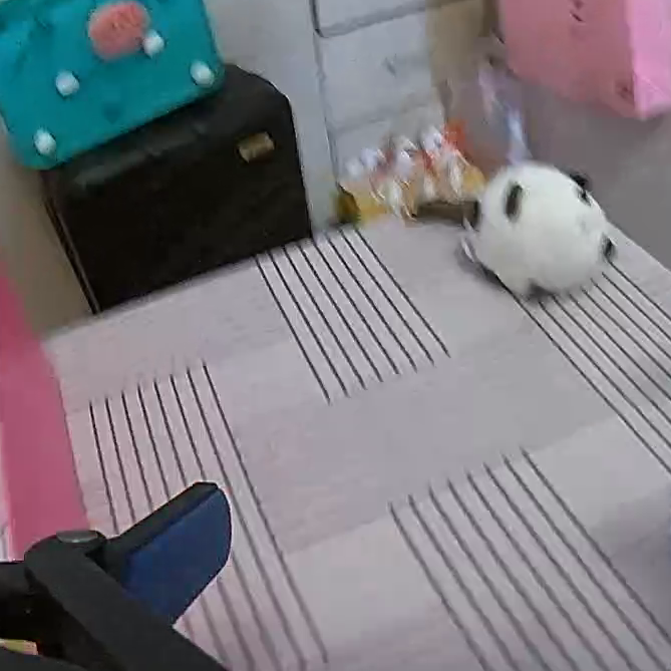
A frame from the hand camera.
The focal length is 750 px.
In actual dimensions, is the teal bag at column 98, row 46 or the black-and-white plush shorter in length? The black-and-white plush.
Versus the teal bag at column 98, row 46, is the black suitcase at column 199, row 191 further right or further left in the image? Right.
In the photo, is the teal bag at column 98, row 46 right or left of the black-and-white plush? Left.
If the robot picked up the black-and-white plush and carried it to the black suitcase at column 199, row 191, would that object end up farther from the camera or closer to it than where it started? Farther.
